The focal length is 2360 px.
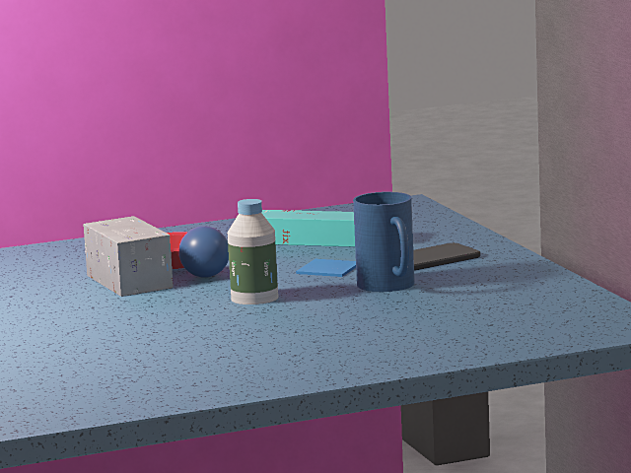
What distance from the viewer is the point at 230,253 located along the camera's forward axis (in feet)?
9.618

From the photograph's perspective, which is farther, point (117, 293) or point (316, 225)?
point (316, 225)

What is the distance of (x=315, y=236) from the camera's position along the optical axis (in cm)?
319.8

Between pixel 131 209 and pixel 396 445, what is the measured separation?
594 millimetres

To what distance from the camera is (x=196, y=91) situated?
3479 mm

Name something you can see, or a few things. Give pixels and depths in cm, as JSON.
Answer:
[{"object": "box", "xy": [128, 255], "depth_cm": 298.6}, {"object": "tile", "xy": [327, 267], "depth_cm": 307.3}]

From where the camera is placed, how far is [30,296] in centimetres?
301.7

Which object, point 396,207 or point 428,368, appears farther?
point 396,207

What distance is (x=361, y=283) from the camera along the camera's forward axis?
2.974m

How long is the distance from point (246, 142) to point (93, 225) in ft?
1.652

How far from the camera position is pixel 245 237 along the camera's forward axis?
290.9 centimetres

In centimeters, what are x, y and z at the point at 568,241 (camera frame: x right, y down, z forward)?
(37.3, 0.8, 347.7)

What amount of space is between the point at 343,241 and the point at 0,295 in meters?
0.476

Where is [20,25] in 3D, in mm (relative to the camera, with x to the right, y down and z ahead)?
(-422, -302, 3367)

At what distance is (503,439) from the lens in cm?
464.4

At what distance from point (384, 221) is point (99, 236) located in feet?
1.239

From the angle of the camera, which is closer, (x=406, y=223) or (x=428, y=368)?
(x=428, y=368)

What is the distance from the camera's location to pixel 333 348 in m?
2.731
